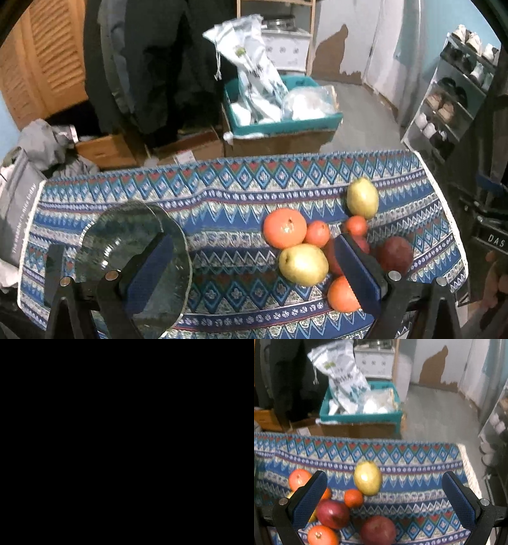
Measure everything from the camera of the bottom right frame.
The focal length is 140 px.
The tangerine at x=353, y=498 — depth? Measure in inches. ~11 inches
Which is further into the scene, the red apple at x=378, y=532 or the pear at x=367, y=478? The pear
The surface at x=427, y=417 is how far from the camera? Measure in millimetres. ~1168 millimetres
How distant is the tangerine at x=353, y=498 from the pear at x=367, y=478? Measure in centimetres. ~6 centimetres
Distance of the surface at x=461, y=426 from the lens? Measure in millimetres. ~1124 millimetres
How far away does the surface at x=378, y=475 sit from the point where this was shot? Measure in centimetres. ~30 centimetres
